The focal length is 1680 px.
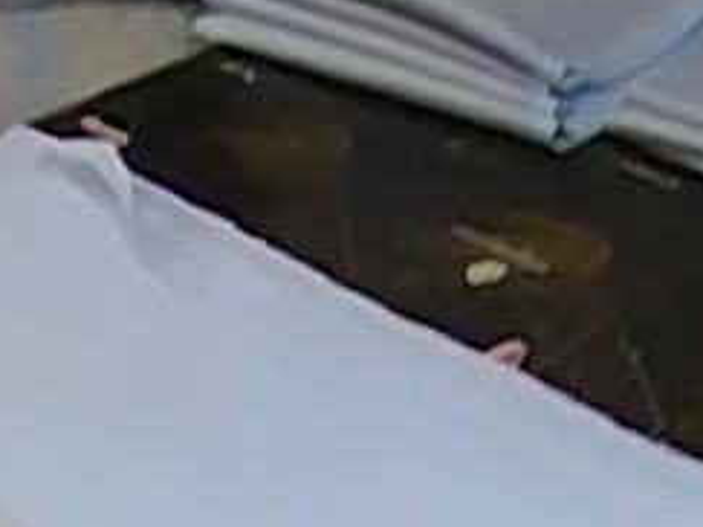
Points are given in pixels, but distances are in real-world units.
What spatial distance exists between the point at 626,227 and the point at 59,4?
480 mm

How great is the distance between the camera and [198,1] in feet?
3.571

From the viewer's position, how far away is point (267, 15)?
1026 millimetres

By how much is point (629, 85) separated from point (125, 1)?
380mm

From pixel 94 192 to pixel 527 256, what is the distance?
0.239 meters

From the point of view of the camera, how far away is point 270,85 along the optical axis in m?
1.020

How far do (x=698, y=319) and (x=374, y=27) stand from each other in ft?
0.968

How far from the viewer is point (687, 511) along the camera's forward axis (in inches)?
25.00

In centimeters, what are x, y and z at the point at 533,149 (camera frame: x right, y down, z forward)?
(10.0, -6.3, 91.8)

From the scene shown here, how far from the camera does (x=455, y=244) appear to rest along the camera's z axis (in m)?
0.819

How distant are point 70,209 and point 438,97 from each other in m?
0.220

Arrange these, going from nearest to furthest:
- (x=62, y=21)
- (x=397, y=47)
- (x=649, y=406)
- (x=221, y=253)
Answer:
1. (x=649, y=406)
2. (x=221, y=253)
3. (x=397, y=47)
4. (x=62, y=21)

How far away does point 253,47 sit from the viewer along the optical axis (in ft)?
3.416

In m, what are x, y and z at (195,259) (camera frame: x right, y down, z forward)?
(-0.080, -0.002, 0.861)

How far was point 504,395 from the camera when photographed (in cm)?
73.4

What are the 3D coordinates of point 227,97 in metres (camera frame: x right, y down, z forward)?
(-0.076, -0.102, 1.031)

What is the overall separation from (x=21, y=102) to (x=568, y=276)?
0.484 m

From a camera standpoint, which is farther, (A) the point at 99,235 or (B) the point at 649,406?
(A) the point at 99,235

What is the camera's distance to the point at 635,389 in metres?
0.694

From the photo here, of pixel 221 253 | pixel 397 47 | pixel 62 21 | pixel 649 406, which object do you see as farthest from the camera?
pixel 62 21

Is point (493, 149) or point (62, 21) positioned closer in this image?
point (493, 149)

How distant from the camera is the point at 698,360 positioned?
29.09 inches
